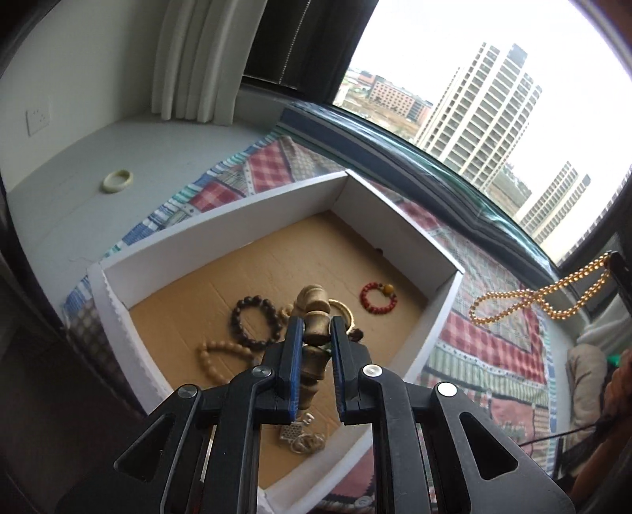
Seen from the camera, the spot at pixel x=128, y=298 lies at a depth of 24 cm.
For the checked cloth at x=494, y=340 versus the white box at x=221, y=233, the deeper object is the checked cloth.
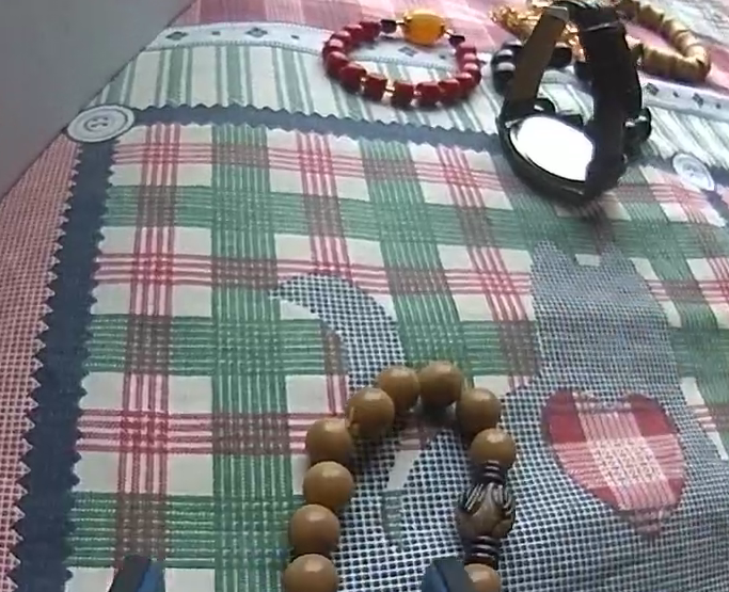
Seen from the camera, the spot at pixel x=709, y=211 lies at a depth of 25 cm.
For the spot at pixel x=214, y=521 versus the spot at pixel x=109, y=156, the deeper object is the spot at pixel x=109, y=156.
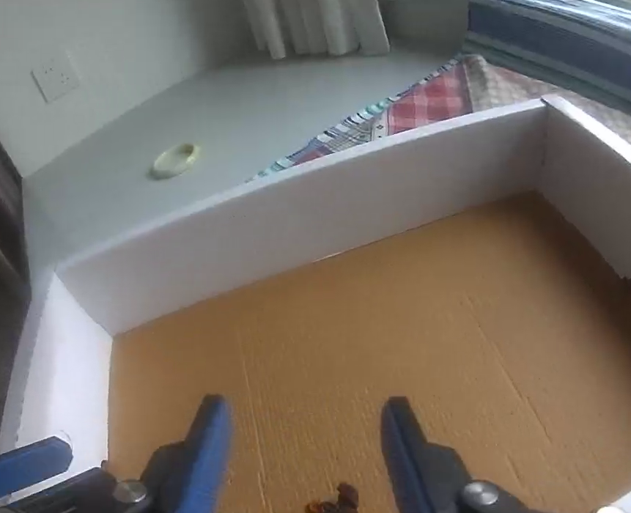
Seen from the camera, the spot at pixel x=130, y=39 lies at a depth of 83 cm.
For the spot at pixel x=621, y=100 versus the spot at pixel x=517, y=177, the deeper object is the spot at pixel x=621, y=100.
